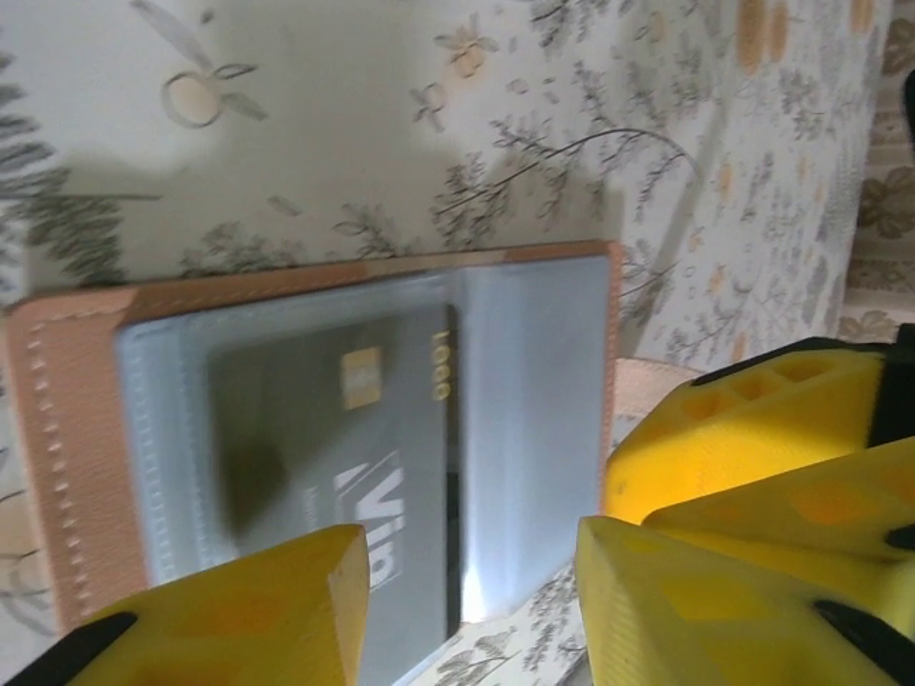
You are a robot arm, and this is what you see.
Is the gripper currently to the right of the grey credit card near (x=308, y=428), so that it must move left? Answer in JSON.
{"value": true}
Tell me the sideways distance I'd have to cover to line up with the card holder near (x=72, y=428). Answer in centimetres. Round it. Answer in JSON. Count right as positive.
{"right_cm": -6}
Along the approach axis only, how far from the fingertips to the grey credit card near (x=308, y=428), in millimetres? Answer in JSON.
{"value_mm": 17}
